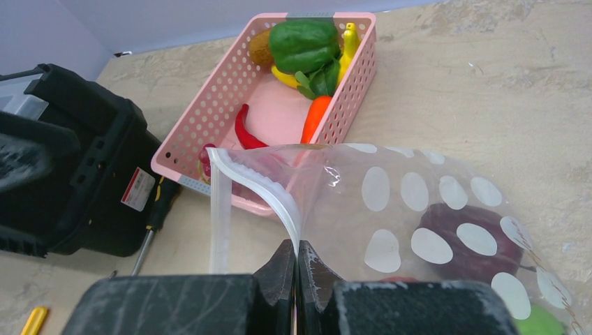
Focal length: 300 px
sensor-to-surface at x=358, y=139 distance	40 cm.
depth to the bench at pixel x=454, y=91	39 cm.
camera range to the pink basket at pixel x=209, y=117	45 cm.
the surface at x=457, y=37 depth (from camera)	43 cm.
